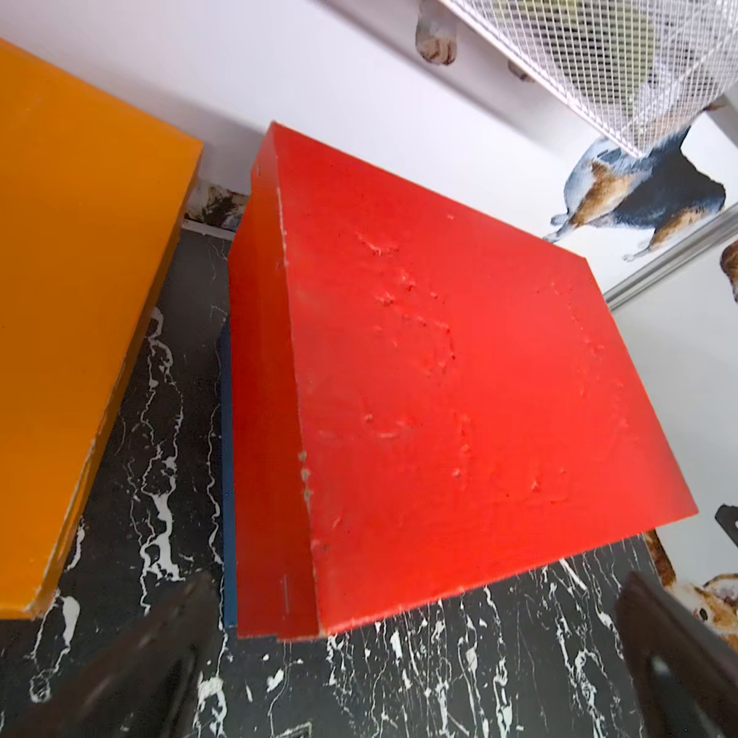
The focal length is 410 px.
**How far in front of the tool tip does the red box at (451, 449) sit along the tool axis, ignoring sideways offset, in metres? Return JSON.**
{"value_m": 0.101}

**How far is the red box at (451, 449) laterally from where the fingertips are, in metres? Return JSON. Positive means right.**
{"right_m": 0.015}

